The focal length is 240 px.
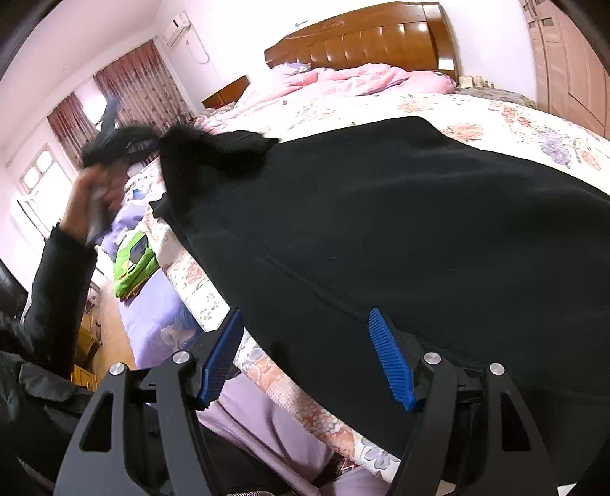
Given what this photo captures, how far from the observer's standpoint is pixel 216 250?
238mm

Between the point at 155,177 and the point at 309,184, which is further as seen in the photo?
the point at 155,177

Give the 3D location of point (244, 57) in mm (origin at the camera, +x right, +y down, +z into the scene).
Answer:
(-742, -2290, 2012)

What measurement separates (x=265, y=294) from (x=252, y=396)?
0.15 m

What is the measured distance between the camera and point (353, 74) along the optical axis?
1148 millimetres

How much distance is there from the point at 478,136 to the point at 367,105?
306 millimetres

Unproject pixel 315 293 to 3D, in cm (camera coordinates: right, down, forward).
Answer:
(0.6, 3.0, 16.2)

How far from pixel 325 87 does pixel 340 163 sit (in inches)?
43.28

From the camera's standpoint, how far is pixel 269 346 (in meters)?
0.15

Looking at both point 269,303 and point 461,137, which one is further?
point 461,137

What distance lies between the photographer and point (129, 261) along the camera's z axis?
1.689 ft

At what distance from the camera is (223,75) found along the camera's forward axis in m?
2.41

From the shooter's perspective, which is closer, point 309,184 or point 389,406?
point 389,406

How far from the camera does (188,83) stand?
286.0 centimetres

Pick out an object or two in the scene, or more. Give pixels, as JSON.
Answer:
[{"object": "flowery bed", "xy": [534, 130]}]

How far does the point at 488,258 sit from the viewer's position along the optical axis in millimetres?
124

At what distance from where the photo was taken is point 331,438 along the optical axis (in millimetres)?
104

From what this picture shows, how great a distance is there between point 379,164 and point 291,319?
17.4cm
